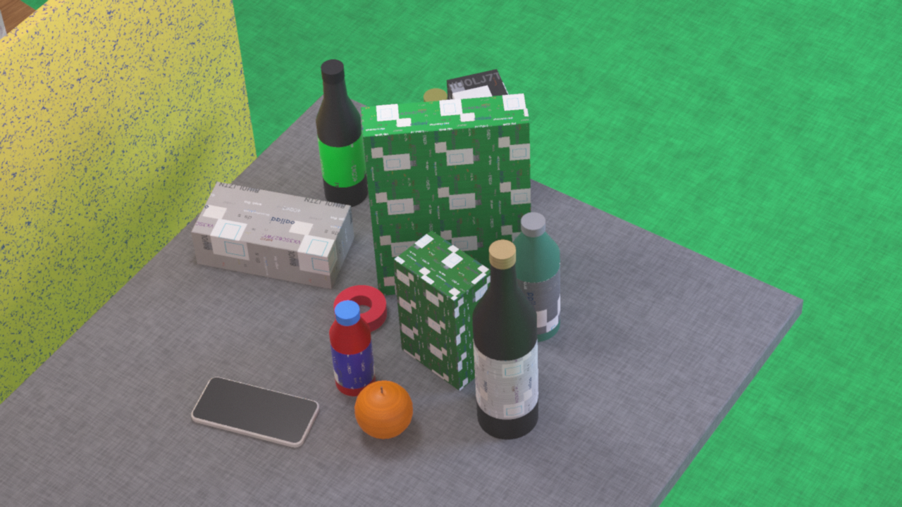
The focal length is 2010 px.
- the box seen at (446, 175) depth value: 249cm
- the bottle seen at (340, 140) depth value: 266cm
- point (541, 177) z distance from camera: 372cm
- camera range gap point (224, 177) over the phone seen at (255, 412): 61cm
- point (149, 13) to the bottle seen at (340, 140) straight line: 35cm
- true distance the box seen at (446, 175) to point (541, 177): 125cm
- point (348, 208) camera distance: 266cm
